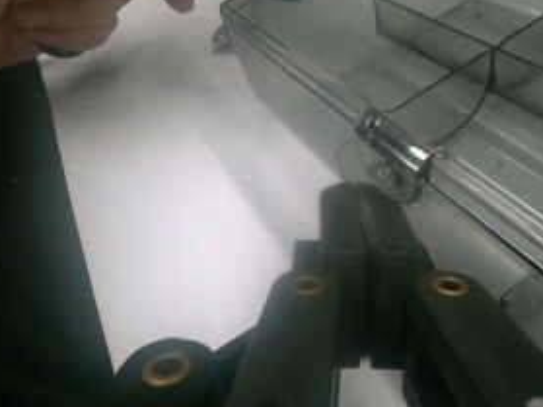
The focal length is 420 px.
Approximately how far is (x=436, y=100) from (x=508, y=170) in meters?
0.04

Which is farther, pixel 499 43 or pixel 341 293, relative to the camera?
pixel 499 43

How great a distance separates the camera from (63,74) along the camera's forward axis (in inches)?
10.41

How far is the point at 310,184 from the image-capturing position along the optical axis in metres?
0.15

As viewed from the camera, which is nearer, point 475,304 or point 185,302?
point 475,304

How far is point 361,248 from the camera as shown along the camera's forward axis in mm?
80

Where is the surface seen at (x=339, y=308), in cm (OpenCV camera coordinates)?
(1.1, 1.7, 6.6)

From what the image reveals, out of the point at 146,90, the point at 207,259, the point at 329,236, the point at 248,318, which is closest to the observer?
the point at 329,236

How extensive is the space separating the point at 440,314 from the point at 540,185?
0.08 m

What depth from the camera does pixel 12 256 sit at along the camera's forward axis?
0.24 m

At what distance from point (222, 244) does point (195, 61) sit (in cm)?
12.2

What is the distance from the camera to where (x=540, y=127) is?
132mm

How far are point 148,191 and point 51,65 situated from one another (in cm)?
15.6

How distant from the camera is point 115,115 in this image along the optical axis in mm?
218

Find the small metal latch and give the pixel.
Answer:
(396, 154)

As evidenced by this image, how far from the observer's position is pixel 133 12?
0.29 m

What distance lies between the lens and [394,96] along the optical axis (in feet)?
0.54

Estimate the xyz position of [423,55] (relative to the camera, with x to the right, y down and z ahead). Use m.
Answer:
(0.064, -0.063, 0.173)
